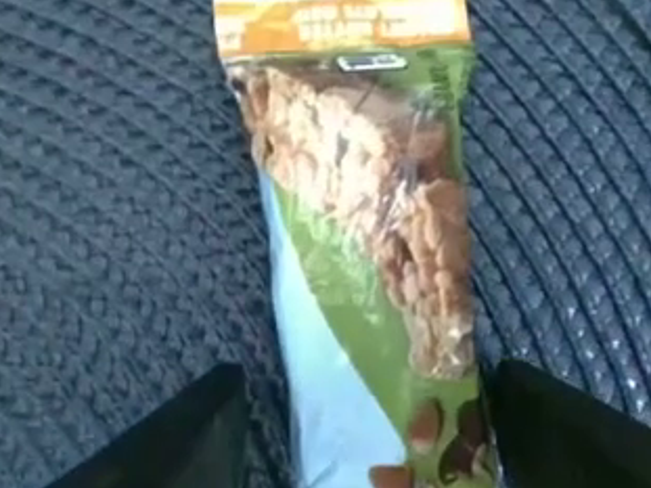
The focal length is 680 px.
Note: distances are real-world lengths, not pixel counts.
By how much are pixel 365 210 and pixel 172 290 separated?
0.034 metres

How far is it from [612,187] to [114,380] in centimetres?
9.0

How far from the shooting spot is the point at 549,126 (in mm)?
119

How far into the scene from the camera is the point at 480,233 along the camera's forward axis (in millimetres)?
114

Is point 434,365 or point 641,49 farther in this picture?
point 641,49

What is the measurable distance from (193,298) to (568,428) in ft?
0.198

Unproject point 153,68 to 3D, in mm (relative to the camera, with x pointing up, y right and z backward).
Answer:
(30, -30, -117)

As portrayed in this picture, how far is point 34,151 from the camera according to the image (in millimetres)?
115

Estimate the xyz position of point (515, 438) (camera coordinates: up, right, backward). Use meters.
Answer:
(-0.027, 0.026, -0.093)

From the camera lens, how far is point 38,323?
10.9cm

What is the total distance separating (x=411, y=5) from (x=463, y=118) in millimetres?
21

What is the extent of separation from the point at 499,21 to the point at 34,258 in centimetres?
9.0

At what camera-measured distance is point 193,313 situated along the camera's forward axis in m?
0.110

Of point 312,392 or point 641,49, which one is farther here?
point 641,49

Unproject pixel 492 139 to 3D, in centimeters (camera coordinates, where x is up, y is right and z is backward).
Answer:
(1.8, 2.9, -11.8)

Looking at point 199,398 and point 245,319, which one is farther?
point 245,319

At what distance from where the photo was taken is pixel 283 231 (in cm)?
10.5

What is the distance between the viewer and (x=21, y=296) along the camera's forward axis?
11.0cm

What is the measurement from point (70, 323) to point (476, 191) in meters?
0.071

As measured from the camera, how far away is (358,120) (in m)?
0.106

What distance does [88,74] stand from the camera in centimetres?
11.7
